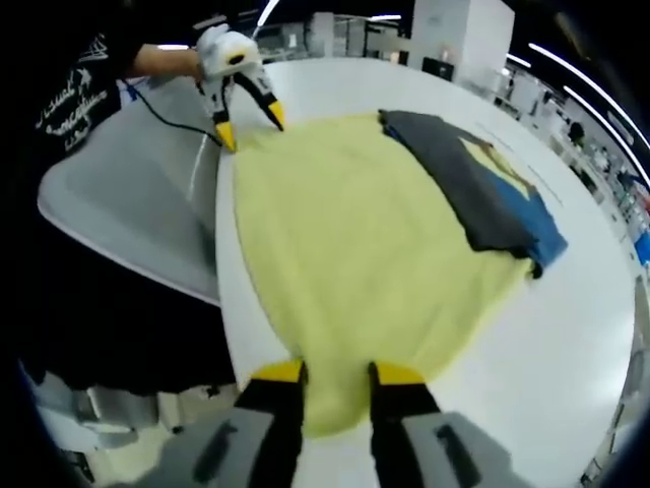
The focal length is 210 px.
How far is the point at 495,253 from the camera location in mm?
153

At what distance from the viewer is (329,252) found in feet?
0.527

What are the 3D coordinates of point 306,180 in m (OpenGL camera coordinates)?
(-0.028, 0.084, -0.206)

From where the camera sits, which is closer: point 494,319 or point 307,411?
point 307,411

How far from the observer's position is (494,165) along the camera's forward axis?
24.1 cm

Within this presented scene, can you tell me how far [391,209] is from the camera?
0.596 ft

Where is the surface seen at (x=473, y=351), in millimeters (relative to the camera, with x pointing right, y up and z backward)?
(98, -62, -117)

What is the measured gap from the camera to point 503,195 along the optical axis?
7.29 inches

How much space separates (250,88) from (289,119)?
0.307ft

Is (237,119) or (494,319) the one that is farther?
(237,119)

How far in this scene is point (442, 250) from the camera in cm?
15.8

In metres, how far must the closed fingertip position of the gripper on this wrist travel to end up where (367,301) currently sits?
0.033

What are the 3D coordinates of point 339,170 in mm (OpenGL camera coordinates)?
(6, 98, -213)

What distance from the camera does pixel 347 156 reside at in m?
0.228

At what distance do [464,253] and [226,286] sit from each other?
0.195 metres

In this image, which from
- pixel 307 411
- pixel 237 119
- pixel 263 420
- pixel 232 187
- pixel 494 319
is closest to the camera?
pixel 263 420

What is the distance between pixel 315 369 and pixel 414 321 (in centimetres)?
7.1

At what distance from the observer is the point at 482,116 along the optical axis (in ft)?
1.295

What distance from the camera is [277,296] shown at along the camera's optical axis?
145mm

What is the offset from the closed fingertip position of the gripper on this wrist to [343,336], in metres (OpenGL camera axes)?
(-0.005, 0.009, -0.001)

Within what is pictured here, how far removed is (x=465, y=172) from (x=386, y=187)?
4.52 inches

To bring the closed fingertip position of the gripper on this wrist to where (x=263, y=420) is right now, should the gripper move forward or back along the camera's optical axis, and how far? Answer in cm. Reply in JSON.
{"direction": "back", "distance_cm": 7.0}

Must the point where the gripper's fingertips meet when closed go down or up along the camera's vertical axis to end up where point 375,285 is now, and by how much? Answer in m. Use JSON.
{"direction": "up", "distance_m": 0.039}

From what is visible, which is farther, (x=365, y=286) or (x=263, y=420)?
(x=365, y=286)

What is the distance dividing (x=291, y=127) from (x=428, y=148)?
0.204 meters

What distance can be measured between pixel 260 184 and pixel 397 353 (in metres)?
0.202

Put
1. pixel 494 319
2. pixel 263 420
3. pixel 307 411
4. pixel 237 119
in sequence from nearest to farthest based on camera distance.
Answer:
pixel 263 420, pixel 307 411, pixel 494 319, pixel 237 119
